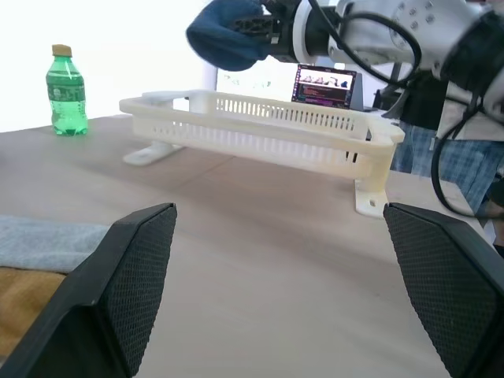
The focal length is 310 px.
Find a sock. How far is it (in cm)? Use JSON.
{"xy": [228, 35], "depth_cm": 28.8}
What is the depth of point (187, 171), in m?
0.49
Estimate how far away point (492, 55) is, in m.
0.24
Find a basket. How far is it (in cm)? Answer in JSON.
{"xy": [268, 130], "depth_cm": 34.9}
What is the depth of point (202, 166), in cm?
51.2
